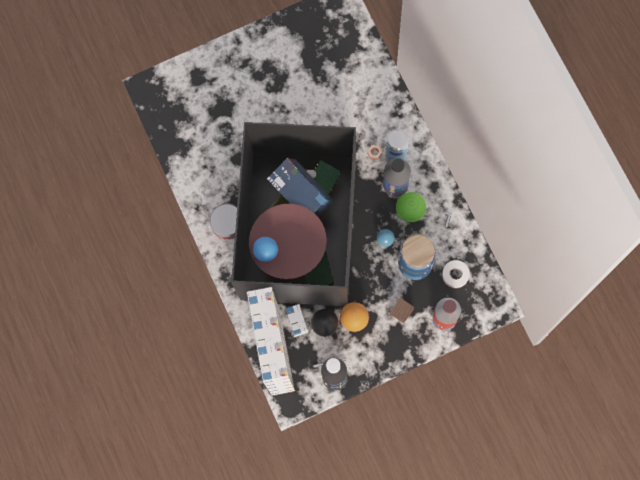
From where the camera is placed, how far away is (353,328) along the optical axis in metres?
2.795

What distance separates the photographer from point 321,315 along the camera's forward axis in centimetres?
278.8

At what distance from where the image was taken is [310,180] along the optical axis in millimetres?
2774

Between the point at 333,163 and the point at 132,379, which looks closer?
the point at 333,163

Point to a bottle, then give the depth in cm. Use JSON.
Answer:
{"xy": [396, 177], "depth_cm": 279.0}

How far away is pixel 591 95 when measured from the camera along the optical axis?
12.867 ft

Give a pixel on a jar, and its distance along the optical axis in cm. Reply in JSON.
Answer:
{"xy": [416, 257], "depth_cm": 273.6}

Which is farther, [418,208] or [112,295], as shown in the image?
[112,295]

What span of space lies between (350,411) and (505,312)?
0.996 meters

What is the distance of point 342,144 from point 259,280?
38.6 centimetres

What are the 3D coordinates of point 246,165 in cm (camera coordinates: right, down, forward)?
(-17.4, -17.7, 280.5)

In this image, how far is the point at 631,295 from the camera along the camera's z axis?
3.760 meters

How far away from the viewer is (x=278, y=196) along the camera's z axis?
2.923 m

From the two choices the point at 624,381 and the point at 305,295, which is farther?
the point at 624,381

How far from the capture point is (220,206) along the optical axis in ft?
9.474

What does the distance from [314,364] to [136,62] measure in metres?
1.596

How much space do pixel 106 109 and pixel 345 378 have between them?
1.663 m

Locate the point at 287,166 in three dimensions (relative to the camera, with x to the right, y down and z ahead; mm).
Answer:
(-76, -172, 2762)

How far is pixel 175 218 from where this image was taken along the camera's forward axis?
152.15 inches
